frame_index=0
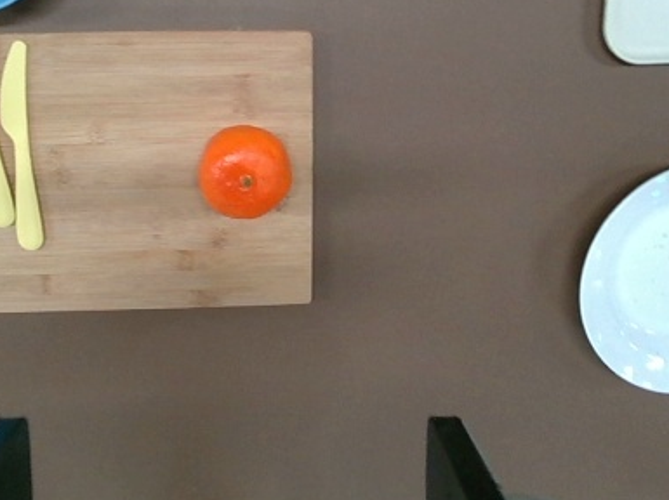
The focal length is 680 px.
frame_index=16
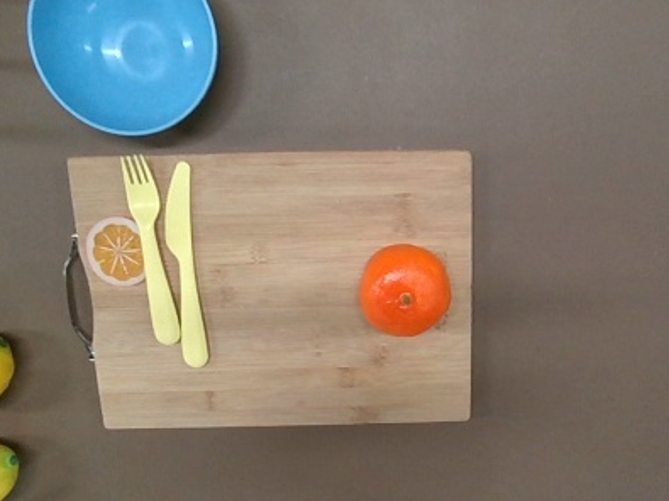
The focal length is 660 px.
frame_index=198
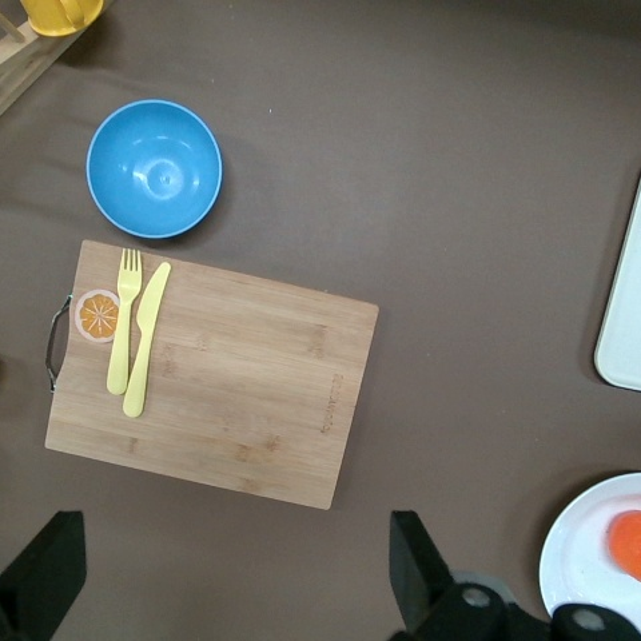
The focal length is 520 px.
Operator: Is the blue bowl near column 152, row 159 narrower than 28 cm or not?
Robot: yep
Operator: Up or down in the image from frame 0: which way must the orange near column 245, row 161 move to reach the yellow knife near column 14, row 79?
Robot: up
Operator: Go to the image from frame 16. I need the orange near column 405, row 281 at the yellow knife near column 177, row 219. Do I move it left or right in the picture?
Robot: left
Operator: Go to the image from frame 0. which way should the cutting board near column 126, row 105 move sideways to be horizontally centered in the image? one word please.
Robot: right
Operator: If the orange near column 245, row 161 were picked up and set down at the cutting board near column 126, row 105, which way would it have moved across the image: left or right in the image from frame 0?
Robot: left
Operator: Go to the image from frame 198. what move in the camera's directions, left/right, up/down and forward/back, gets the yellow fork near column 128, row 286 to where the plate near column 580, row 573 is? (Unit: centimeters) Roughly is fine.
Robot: right 51 cm, down 33 cm, forward 5 cm
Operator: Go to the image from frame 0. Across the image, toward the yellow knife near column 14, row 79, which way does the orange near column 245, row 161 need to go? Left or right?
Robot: left
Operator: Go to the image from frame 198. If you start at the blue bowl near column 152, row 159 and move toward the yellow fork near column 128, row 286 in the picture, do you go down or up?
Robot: down
